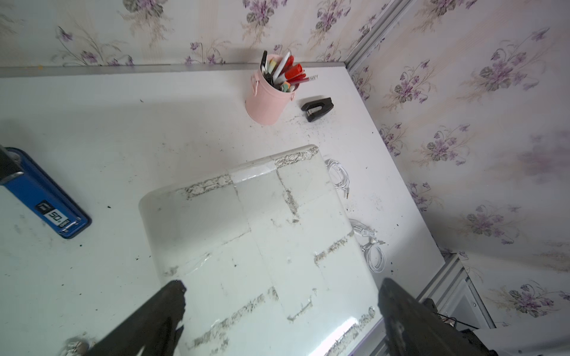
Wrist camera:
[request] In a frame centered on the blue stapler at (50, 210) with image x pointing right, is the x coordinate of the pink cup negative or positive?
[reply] positive
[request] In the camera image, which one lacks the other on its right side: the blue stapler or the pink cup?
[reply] the pink cup
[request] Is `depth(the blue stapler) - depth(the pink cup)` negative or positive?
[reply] negative
